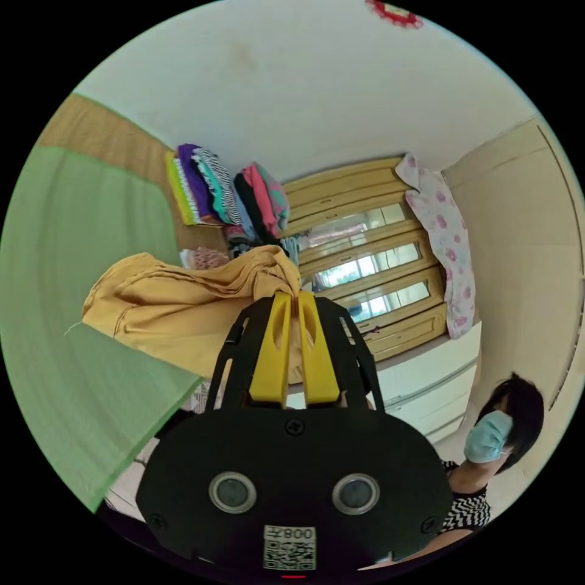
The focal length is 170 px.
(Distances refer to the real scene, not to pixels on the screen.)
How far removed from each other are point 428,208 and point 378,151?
53.4 centimetres

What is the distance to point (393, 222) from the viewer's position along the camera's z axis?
1.017 metres

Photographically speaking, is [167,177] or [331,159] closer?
[167,177]

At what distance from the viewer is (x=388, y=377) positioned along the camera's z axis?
3.753ft

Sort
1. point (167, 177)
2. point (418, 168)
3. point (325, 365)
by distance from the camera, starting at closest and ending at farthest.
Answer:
point (325, 365) → point (167, 177) → point (418, 168)

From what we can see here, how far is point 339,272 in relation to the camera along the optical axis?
3.677ft

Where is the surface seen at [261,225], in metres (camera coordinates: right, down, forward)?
(-0.162, -0.337, 0.767)

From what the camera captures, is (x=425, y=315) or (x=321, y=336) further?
(x=425, y=315)

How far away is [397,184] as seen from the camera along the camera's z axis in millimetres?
938

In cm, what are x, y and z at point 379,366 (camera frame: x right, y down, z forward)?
(65.9, 54.5, 118.6)

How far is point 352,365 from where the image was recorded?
7.2 cm

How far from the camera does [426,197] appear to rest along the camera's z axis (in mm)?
909

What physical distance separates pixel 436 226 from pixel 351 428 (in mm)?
1432

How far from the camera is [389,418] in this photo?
0.046 meters

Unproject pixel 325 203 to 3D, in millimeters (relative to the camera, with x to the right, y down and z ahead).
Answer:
(200, -610, 1024)

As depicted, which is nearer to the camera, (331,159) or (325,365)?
(325,365)

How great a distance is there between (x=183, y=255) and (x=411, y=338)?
147.7cm

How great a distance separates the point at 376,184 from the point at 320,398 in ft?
4.380

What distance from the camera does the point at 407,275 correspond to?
1078 millimetres

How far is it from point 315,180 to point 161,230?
3.375ft

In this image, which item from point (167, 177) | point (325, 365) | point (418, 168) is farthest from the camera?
point (418, 168)

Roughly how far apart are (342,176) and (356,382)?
4.254 ft

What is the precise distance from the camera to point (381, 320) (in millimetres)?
1129
